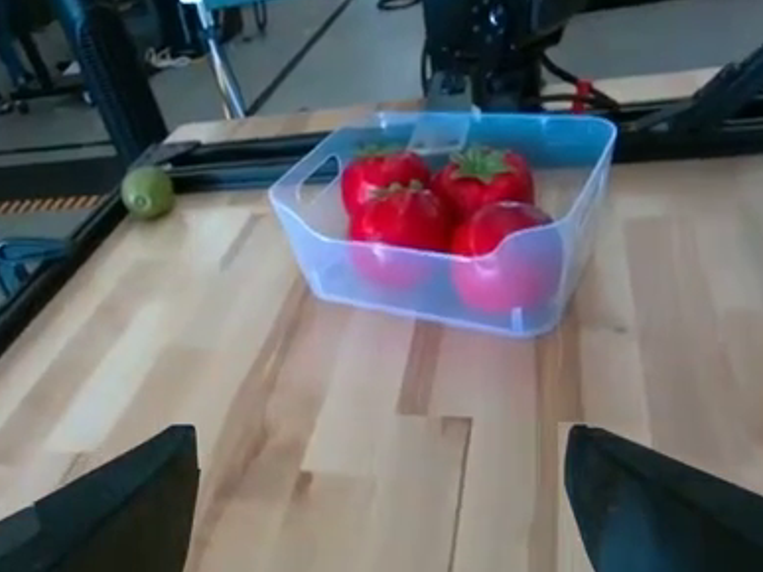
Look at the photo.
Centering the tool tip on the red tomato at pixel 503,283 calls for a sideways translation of 8.9 cm to the right.
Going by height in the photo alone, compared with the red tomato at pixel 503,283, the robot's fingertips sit lower.
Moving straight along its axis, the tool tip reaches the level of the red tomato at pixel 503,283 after 25.5 cm.
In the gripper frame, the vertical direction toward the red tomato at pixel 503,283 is down.
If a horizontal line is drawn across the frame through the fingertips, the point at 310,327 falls above it.
